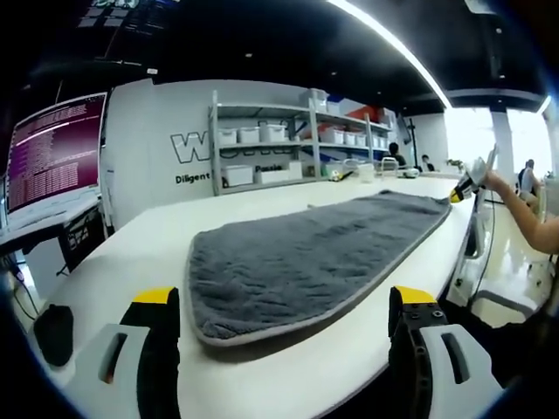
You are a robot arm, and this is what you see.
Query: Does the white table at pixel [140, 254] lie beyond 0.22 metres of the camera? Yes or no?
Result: yes
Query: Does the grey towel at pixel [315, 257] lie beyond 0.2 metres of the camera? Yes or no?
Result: yes
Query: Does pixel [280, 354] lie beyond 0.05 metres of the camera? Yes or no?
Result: yes
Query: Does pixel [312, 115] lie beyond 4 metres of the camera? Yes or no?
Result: no
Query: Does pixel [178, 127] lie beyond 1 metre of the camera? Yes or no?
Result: yes
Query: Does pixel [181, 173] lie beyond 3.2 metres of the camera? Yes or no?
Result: no
